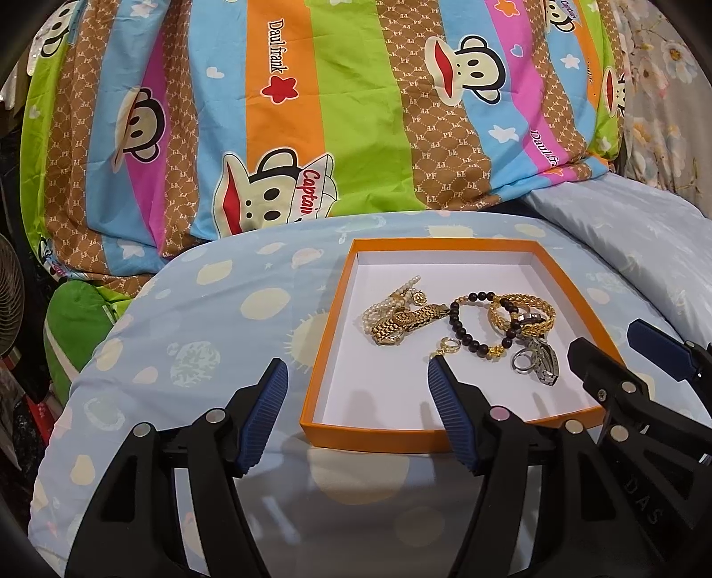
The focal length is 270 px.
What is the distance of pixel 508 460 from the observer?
54 mm

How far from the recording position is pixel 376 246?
0.943 feet

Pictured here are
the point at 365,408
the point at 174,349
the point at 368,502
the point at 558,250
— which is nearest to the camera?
the point at 368,502

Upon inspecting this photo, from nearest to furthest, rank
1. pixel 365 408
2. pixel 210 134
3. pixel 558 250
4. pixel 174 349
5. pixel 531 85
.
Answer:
pixel 365 408 < pixel 174 349 < pixel 558 250 < pixel 210 134 < pixel 531 85

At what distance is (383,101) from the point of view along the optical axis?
408 millimetres

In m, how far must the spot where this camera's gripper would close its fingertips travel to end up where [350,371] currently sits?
0.058

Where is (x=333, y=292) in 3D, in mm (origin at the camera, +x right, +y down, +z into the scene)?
(-22, 4, 261)

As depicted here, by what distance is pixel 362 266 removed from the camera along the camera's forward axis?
0.974 ft

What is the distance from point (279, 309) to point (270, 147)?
304mm

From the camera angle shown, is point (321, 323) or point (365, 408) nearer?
point (365, 408)

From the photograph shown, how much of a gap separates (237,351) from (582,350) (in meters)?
0.235

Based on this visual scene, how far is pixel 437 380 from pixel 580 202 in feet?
1.539

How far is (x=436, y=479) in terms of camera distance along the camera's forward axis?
0.376 feet

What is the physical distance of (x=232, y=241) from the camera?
38.3cm

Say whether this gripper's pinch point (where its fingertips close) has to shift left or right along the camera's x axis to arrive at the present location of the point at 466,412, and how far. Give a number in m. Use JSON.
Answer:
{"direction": "right", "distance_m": 0.036}

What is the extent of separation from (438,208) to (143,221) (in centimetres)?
57.4

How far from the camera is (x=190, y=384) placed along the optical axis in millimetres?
179

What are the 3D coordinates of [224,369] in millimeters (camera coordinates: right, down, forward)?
(-103, 64, 191)

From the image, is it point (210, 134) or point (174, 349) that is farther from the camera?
point (210, 134)

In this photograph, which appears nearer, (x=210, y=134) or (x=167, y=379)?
(x=167, y=379)

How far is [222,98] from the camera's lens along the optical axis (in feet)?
1.167

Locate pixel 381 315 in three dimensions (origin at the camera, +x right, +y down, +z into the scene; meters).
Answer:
(0.020, 0.021, 0.213)

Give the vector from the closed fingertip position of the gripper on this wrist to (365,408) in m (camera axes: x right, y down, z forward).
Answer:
(0.006, 0.040, 0.028)

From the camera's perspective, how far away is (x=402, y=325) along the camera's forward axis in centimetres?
20.1

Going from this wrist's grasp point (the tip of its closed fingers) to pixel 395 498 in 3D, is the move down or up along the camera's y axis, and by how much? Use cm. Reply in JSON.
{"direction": "down", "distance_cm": 7.3}

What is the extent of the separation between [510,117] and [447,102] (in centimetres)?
14.2

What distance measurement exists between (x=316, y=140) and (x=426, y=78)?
0.257 m
